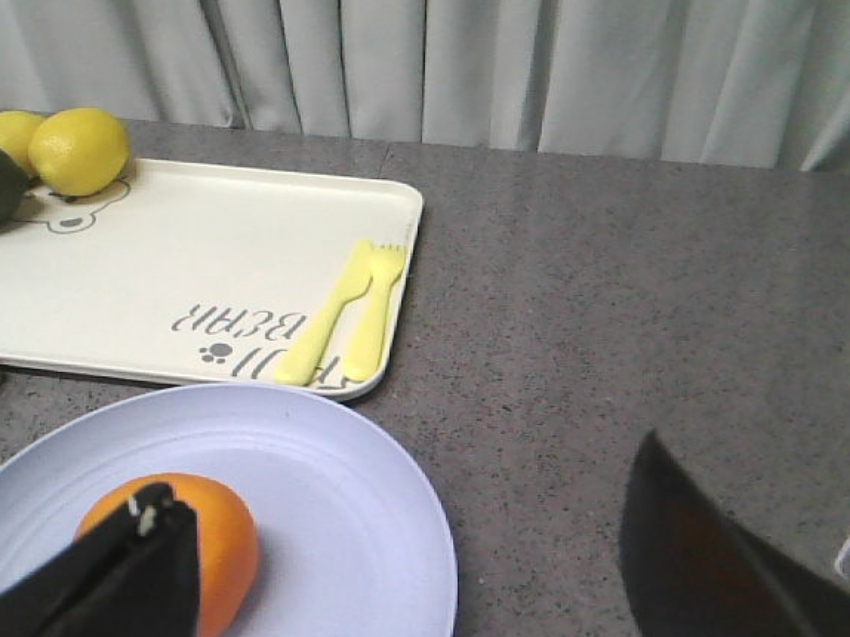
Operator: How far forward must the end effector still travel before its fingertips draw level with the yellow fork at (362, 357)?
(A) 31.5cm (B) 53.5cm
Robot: (A)
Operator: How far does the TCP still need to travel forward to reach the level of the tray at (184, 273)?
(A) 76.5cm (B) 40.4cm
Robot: (B)
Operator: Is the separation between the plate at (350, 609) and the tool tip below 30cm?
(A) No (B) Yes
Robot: (B)
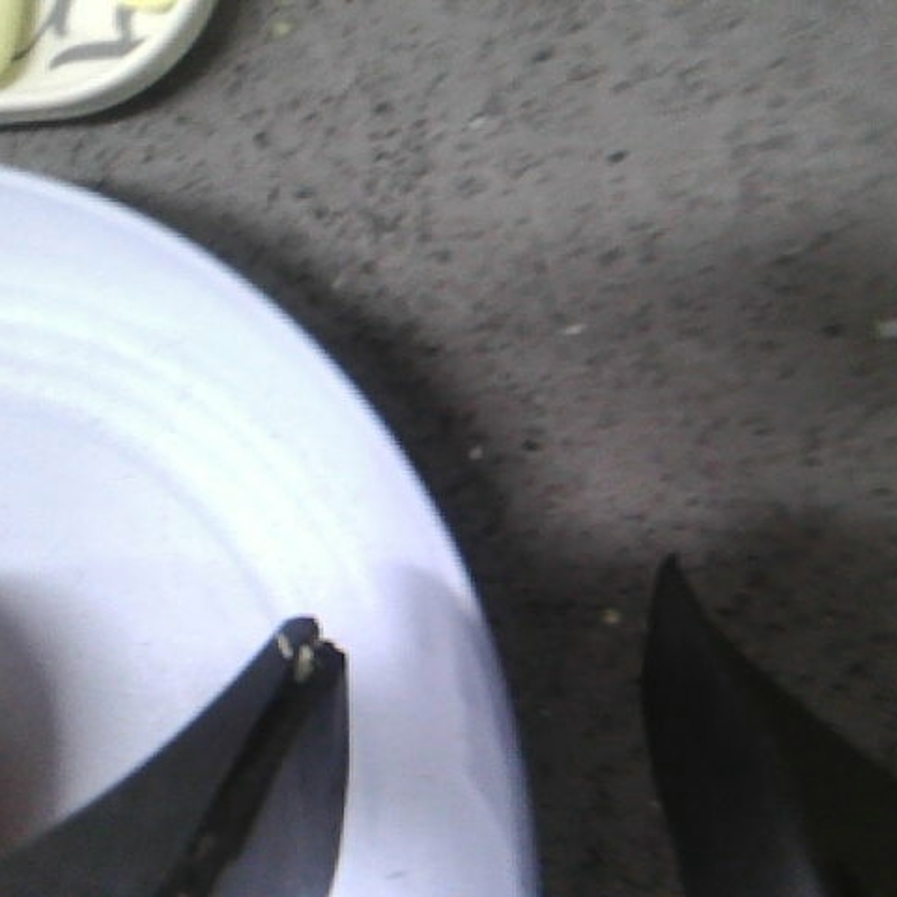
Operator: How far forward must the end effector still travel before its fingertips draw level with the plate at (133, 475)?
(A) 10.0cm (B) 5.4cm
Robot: (B)
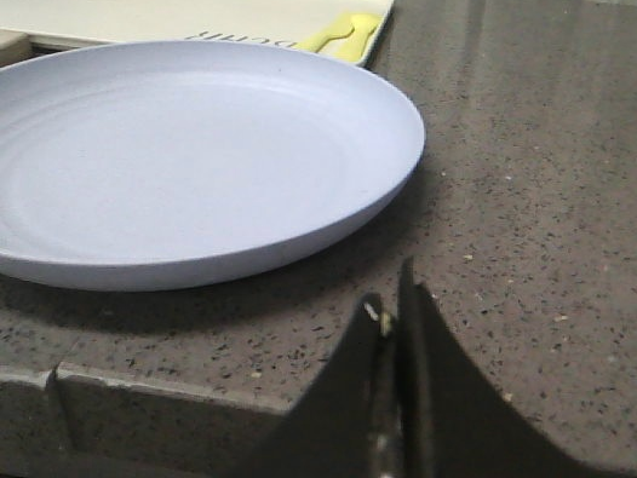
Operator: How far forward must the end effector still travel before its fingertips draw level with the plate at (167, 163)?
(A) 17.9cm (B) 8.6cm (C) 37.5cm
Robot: (A)
